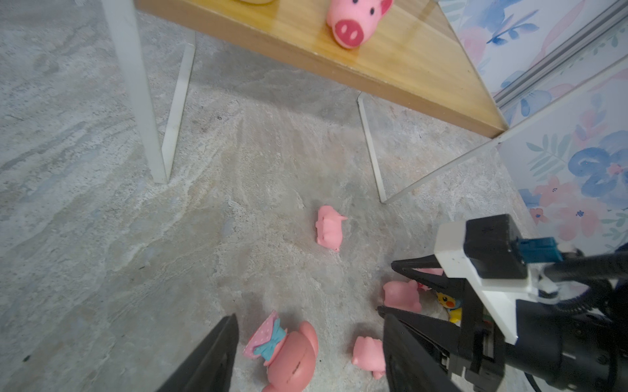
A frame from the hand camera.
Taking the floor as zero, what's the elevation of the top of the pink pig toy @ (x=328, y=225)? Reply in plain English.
It reaches 0.029 metres.

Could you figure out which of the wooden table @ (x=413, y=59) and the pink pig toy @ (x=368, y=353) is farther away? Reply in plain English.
That's the pink pig toy.

